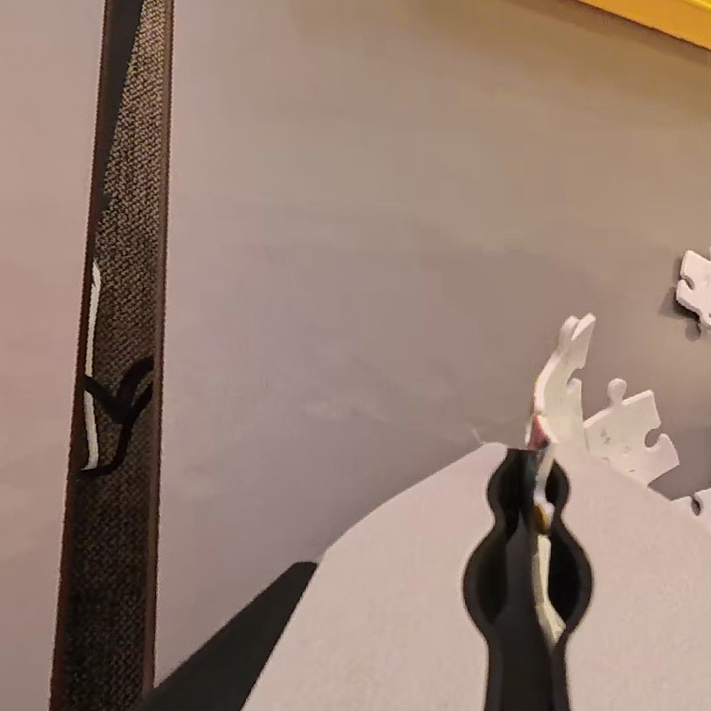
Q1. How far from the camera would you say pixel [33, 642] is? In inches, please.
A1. 5.3 inches

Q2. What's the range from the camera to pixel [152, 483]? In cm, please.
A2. 14.7 centimeters

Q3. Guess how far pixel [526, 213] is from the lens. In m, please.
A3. 0.220 meters

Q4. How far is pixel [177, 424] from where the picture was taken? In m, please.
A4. 0.153 meters

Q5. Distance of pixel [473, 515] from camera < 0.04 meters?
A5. no

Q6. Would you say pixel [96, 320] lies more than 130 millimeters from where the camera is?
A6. yes

